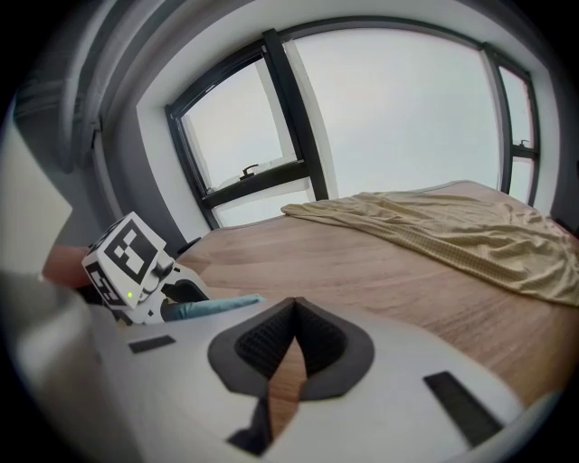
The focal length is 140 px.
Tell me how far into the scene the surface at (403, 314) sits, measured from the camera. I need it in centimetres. 12.4
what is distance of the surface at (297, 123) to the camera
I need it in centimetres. 60.9
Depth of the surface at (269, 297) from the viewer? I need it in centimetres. 21.7
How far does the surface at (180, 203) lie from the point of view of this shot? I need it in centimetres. 81.0
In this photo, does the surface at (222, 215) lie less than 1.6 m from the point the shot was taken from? Yes.
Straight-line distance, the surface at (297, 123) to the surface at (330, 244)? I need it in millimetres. 669
